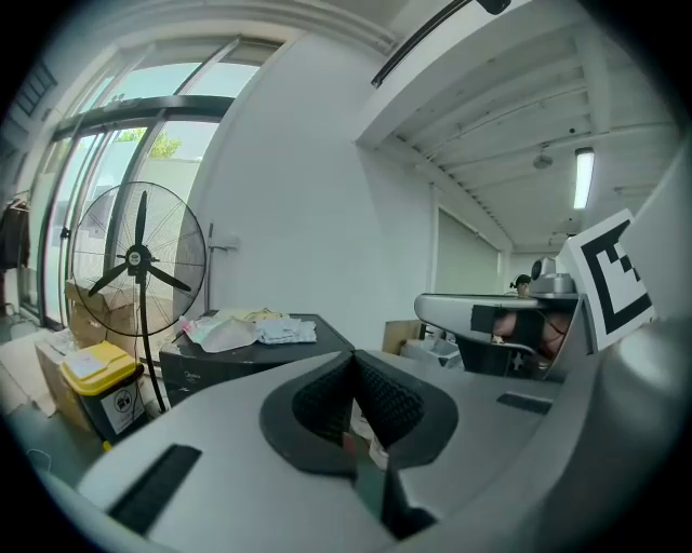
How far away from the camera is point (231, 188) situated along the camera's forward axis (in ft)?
2.915

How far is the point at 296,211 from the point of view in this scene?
1107mm

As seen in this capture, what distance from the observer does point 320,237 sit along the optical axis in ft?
3.936

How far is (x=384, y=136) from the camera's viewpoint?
119.1 centimetres

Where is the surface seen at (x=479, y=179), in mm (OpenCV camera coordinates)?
(1858, -1335, 1759)

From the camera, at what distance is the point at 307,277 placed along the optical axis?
3.832 ft

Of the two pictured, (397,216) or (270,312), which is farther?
(397,216)

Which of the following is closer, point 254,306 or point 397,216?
point 254,306

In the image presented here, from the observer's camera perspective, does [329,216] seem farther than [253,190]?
Yes

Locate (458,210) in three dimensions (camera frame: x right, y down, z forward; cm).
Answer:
(179.5, -103.6, 226.5)

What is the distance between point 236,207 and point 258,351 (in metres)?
0.966

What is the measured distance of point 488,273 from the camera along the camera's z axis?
127.32 inches

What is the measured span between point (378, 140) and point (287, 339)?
1704 mm

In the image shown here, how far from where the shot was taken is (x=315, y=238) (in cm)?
118.1

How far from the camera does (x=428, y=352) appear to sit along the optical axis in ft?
4.208

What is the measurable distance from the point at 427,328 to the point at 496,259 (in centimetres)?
391.6

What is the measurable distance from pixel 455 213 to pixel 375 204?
5.744ft

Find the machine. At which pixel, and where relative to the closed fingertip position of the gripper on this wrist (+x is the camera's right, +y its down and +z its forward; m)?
(254, 345), offset (-0.292, 0.164, 0.323)
